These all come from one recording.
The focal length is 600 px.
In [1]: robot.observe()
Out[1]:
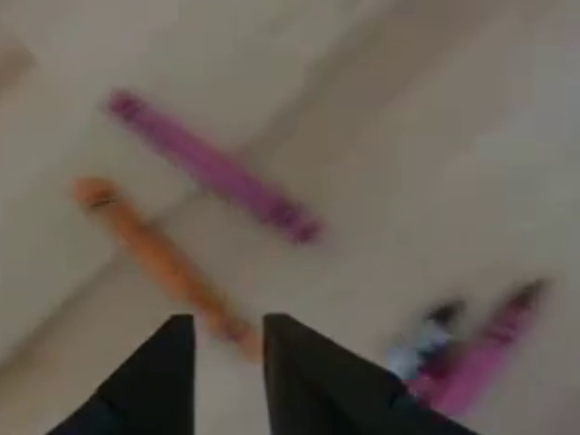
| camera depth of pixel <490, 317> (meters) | 0.192 |
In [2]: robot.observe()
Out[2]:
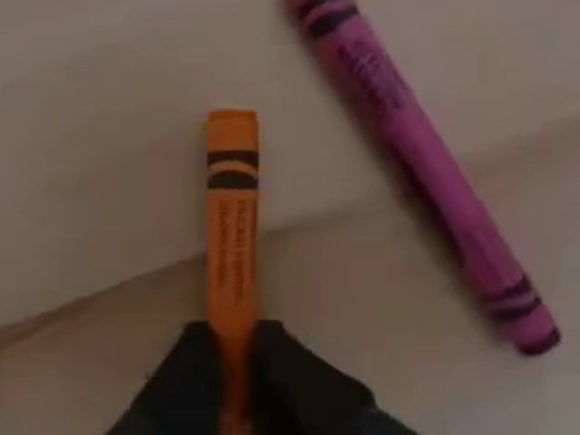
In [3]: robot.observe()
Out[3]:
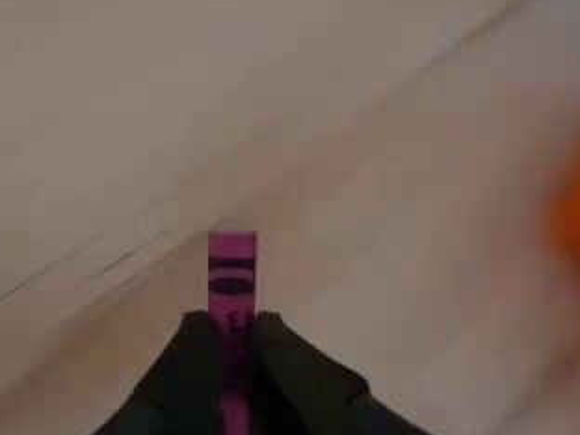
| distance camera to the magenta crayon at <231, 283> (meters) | 0.102 |
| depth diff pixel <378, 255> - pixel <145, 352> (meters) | 0.048 |
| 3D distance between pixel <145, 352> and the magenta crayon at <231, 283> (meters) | 0.086 |
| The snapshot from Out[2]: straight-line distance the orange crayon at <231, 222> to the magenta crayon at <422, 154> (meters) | 0.033 |
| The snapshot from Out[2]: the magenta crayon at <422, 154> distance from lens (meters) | 0.102 |
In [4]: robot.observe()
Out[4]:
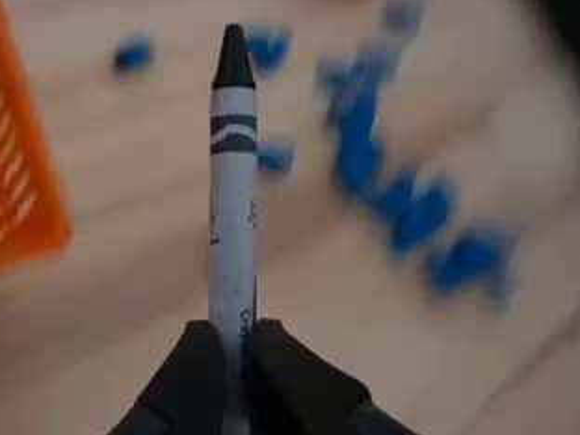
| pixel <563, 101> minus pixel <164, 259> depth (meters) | 0.229 |
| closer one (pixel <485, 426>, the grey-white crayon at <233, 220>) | grey-white crayon at <233, 220> |
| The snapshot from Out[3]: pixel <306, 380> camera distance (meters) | 0.078 |
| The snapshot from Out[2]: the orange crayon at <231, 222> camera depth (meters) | 0.095 |
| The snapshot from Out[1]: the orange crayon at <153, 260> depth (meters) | 0.195 |
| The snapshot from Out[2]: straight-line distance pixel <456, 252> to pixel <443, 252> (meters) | 0.002 |
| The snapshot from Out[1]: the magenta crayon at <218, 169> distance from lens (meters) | 0.192 |
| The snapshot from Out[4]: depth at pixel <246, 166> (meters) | 0.102 |
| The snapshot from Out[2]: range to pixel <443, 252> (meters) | 0.109 |
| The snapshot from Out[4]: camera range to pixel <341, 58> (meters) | 0.355 |
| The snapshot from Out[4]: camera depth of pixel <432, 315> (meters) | 0.325 |
